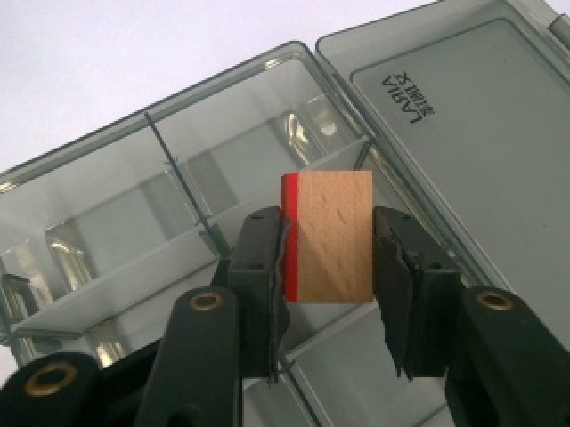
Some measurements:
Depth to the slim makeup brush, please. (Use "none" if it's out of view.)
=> none
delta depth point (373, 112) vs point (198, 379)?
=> roughly 4.4 in
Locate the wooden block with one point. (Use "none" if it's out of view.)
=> (326, 241)
